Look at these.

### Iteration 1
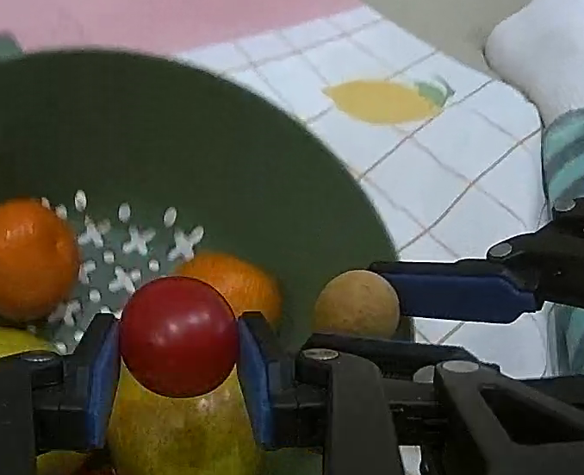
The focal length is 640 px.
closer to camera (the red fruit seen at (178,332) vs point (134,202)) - the red fruit seen at (178,332)

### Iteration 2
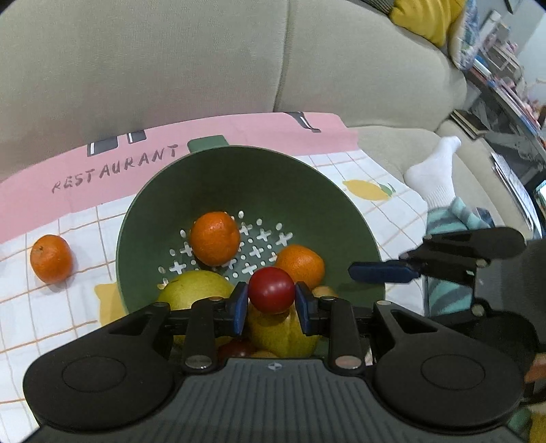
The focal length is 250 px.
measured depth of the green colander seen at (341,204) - 8.8 inches
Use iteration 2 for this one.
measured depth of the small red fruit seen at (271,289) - 5.5 inches

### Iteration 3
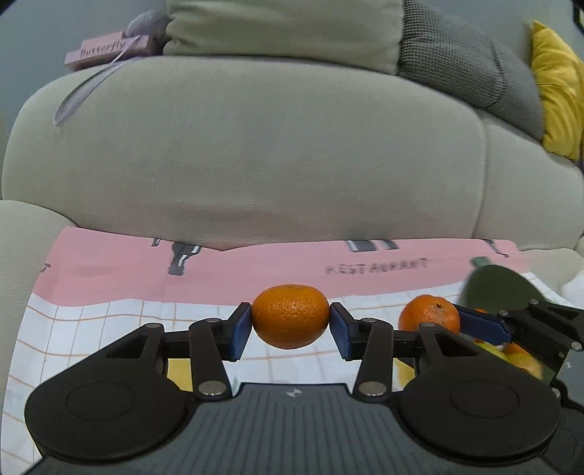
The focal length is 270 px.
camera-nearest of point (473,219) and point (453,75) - point (453,75)
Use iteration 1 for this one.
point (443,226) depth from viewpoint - 13.2 inches

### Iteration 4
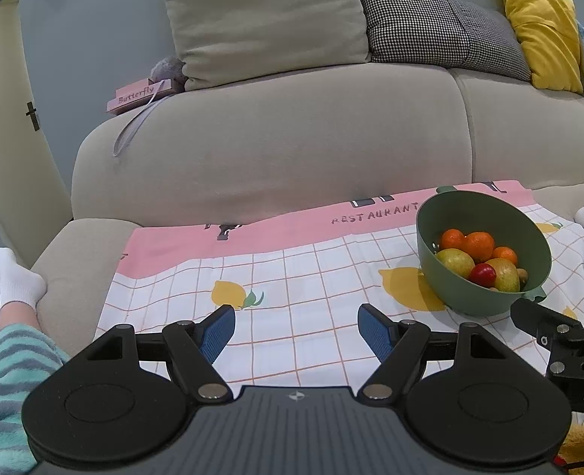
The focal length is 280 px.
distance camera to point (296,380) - 10.5 inches
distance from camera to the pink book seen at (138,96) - 21.3 inches
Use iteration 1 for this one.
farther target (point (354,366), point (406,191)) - point (406,191)

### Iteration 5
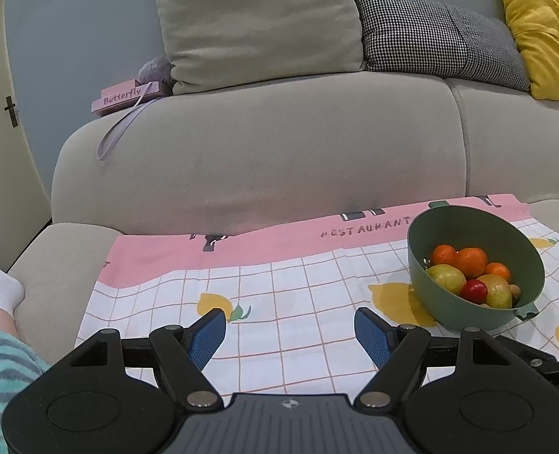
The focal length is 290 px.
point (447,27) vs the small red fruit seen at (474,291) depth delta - 8.6 inches
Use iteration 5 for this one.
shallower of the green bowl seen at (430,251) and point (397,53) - the green bowl seen at (430,251)
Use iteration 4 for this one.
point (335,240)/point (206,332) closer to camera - point (206,332)
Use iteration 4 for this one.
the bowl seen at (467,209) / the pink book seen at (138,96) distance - 28.4 inches
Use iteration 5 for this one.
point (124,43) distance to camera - 22.0 inches
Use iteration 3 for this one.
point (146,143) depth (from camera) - 12.9 inches
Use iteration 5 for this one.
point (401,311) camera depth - 13.2 inches
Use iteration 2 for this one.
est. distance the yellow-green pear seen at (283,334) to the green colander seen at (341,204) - 4.8 inches
